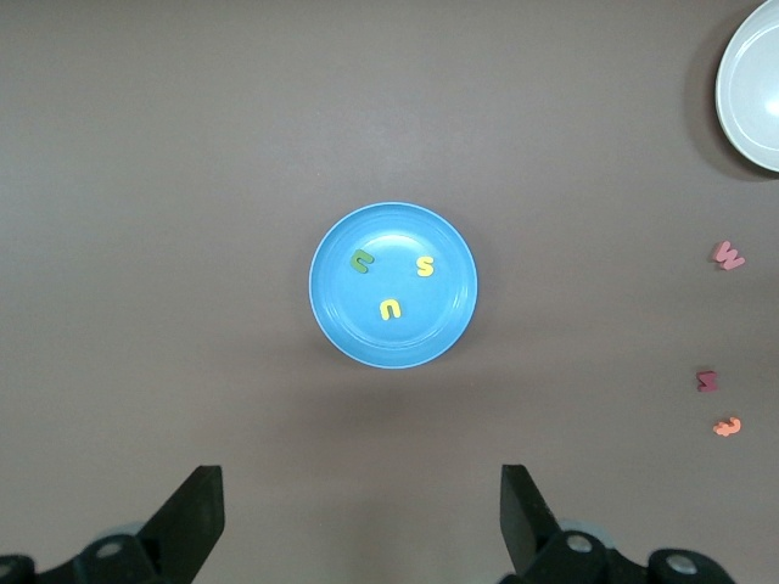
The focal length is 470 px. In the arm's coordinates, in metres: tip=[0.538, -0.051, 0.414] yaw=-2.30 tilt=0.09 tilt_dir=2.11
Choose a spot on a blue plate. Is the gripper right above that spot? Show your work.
Blue plate: at (393, 268)
Going straight down, the gripper lands at: (393, 288)
Error right in the picture ≈ 0.001 m
Error up in the picture ≈ 0.025 m
Picture right, in the arm's axes = (cos(yaw), sin(yaw)) = (cos(-2.30), sin(-2.30)) = (-0.666, -0.746)
Picture up, in the arm's axes = (-sin(yaw), cos(yaw)) = (0.746, -0.666)
Move = error right × picture right + error up × picture up = 0.001 × (-0.666, -0.746) + 0.025 × (0.746, -0.666) = (0.018, -0.017) m
Goal = tip + move = (0.538, -0.051) + (0.018, -0.017) = (0.556, -0.068) m
Distance to move = √(0.018² + (-0.017)²) = 0.025 m
Lined up (within 0.02 m)? 0.025 ≥ 0.02, so no
